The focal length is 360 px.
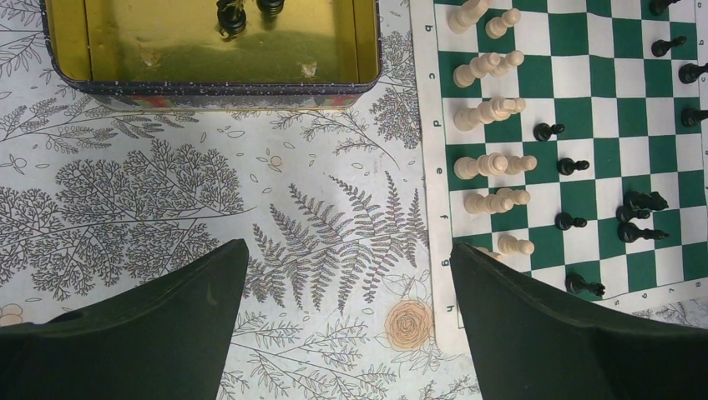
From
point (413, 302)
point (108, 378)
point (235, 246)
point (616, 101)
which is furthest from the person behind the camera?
point (616, 101)

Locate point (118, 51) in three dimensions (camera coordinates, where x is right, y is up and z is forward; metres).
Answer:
(-0.147, 0.095, 0.219)

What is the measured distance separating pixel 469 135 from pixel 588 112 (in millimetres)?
125

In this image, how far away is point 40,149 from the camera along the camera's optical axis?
0.212 m

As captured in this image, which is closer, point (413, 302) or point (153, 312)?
point (153, 312)

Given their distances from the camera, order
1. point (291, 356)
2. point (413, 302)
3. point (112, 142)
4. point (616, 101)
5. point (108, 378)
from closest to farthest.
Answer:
1. point (108, 378)
2. point (112, 142)
3. point (291, 356)
4. point (413, 302)
5. point (616, 101)

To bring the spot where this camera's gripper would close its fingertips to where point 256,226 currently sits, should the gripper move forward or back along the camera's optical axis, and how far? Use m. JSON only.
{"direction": "forward", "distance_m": 0.097}

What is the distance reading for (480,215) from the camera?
0.291m

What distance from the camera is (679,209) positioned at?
1.155 ft

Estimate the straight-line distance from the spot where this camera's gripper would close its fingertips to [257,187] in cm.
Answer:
12.1

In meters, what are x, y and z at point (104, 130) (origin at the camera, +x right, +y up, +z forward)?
(-0.157, 0.046, 0.221)

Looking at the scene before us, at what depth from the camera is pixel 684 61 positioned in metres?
0.352

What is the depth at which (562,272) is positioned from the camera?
0.314 meters

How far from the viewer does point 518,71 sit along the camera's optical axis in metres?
0.299

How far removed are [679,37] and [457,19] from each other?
0.731 ft

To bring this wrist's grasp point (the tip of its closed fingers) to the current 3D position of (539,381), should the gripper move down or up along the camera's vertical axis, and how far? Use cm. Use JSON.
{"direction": "down", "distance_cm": 2.1}

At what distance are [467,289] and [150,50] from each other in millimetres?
233

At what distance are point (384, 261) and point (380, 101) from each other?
0.395ft

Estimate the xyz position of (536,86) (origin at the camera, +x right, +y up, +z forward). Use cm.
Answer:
(15.4, 10.1, 30.4)

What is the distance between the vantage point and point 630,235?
32.4 centimetres

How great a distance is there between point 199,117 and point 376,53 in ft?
0.401

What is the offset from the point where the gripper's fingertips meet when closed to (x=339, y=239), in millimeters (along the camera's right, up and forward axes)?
(-10, -7, 112)

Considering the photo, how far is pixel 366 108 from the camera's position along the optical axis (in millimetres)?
266

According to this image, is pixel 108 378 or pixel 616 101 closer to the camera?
pixel 108 378

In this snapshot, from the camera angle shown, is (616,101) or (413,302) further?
(616,101)

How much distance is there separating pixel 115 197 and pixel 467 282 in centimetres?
21.5

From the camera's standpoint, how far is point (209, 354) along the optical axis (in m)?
0.109
